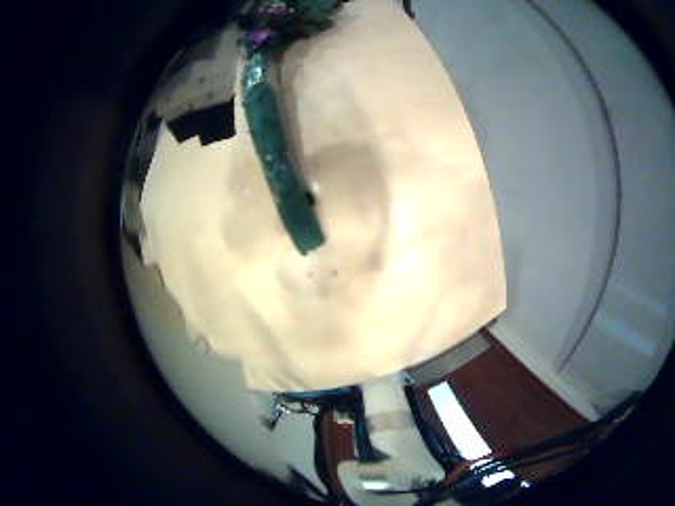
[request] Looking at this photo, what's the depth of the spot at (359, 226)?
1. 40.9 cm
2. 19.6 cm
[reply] 2
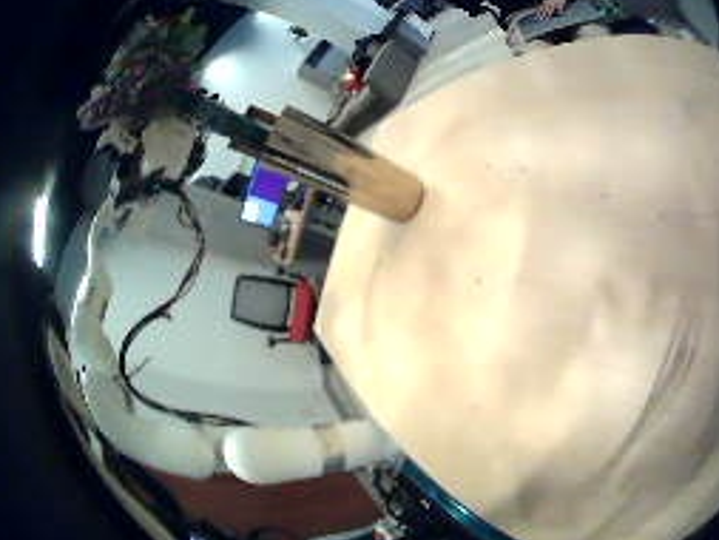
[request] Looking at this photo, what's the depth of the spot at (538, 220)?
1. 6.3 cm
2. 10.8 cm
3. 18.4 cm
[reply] 3
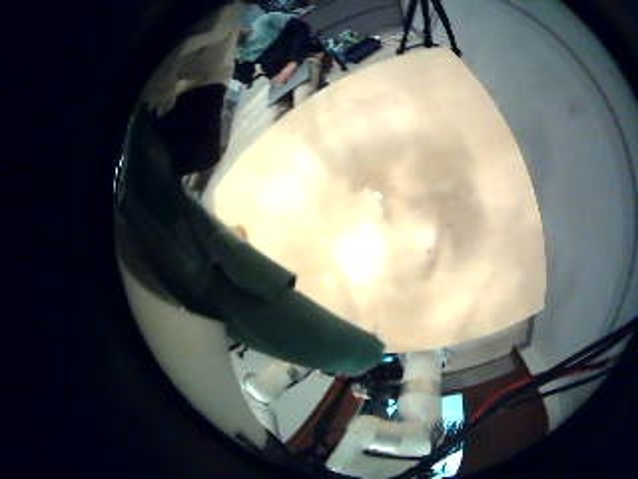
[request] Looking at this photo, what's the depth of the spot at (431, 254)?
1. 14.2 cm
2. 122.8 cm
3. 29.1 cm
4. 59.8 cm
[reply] 3
